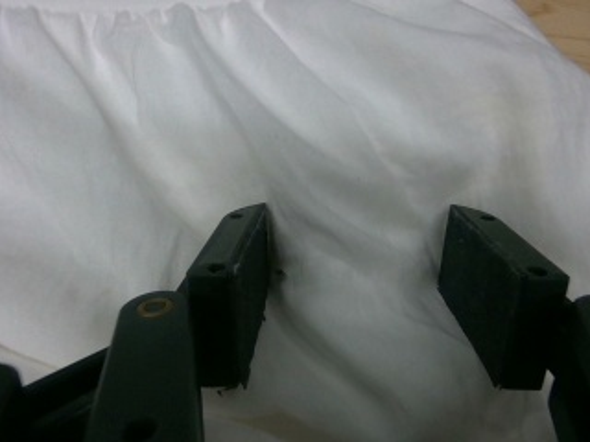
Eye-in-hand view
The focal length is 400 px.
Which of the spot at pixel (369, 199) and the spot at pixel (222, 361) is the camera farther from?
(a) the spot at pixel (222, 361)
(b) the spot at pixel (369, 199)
(b) the spot at pixel (369, 199)
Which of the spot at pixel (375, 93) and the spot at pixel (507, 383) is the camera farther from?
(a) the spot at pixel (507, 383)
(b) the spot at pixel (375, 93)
(b) the spot at pixel (375, 93)
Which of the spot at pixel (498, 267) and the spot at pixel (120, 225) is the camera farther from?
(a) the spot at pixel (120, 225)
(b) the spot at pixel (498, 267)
(a) the spot at pixel (120, 225)
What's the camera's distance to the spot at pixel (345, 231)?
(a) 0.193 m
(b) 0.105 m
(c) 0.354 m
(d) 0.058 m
(b) 0.105 m
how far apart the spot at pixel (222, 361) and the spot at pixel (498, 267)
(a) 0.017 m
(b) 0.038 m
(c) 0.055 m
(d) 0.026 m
(c) 0.055 m
